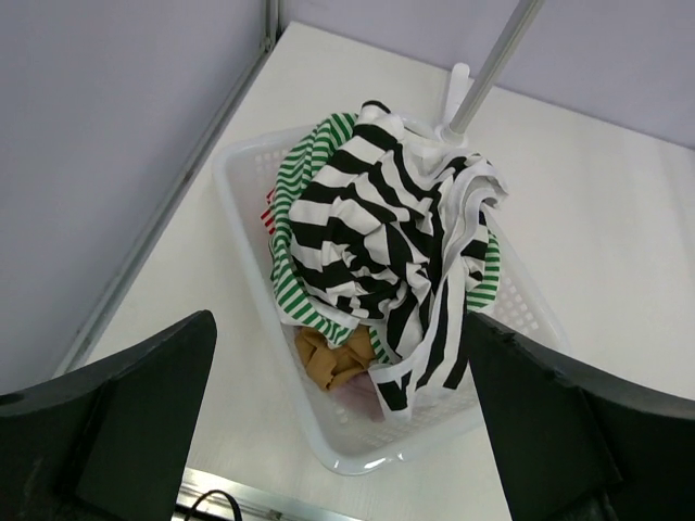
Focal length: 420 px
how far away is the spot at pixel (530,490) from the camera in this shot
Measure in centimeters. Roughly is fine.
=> 10
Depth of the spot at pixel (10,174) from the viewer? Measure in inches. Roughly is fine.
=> 12
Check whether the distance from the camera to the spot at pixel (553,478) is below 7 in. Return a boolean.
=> true
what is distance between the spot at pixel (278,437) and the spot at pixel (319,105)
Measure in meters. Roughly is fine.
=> 0.48
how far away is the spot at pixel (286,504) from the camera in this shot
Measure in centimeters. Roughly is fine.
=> 39
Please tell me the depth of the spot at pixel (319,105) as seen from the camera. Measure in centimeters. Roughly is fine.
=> 65
